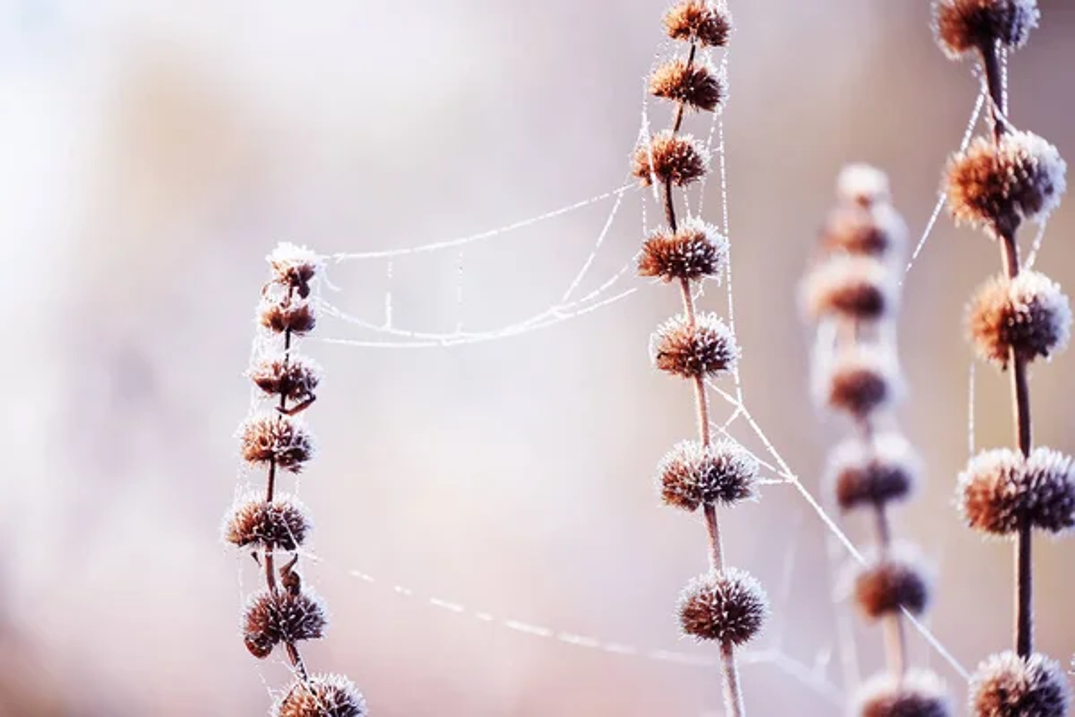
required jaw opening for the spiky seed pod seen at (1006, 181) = 0.020 m
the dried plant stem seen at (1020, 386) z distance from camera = 0.265 m
